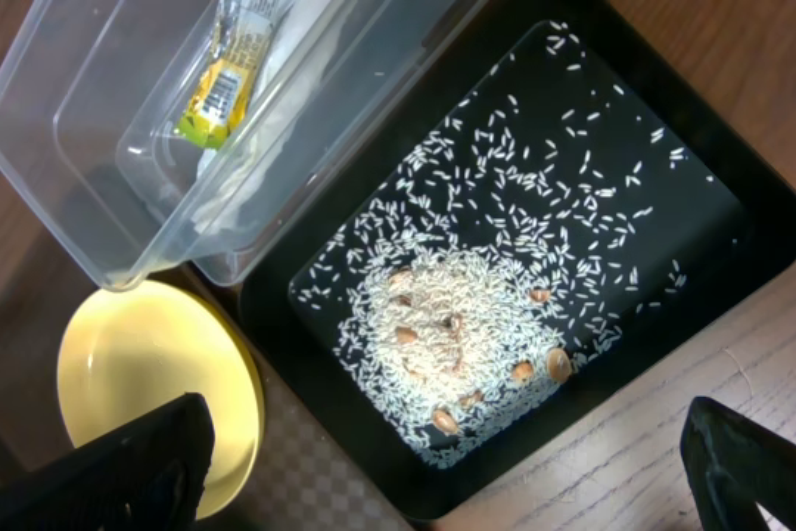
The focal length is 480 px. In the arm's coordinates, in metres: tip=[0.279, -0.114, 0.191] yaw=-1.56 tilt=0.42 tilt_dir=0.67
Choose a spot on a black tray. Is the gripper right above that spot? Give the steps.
Black tray: pixel (761, 226)
Spot straight below the gripper: (531, 289)
Offset right in the picture ~ 0.117 m
Offset up in the picture ~ 0.039 m
Picture right, in the arm's axes = (cos(yaw), sin(yaw)) = (cos(-1.56), sin(-1.56)) = (0.011, -1.000)
Picture up, in the arm's axes = (-sin(yaw), cos(yaw)) = (1.000, 0.011)
Move = offset right * picture right + offset up * picture up = 0.117 * (0.011, -1.000) + 0.039 * (1.000, 0.011) = (0.040, -0.117) m
New position = tip + move = (0.279, -0.114) + (0.040, -0.117) = (0.319, -0.231) m
Length of the move = sqrt(0.040**2 + (-0.117)**2) = 0.124 m
Lined up (within 0.02 m)? 0.124 >= 0.02, so no
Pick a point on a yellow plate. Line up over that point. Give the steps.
Yellow plate: pixel (152, 348)
Spot straight below the gripper: (531, 289)
Offset right in the picture ~ -0.287 m
Offset up in the picture ~ -0.059 m
Picture right, in the arm's axes = (cos(yaw), sin(yaw)) = (cos(-1.56), sin(-1.56)) = (0.011, -1.000)
Picture up, in the arm's axes = (-sin(yaw), cos(yaw)) = (1.000, 0.011)
Move = offset right * picture right + offset up * picture up = -0.287 * (0.011, -1.000) + (-0.059) * (1.000, 0.011) = (-0.062, 0.286) m
New position = tip + move = (0.279, -0.114) + (-0.062, 0.286) = (0.217, 0.172) m
Length of the move = sqrt((-0.062)**2 + 0.286**2) = 0.293 m
Lined up to begin with (within 0.02 m)? 0.293 >= 0.02, so no
